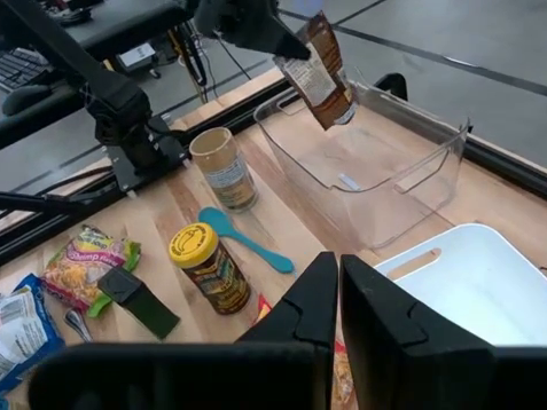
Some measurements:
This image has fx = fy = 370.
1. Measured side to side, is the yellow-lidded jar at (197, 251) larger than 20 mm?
yes
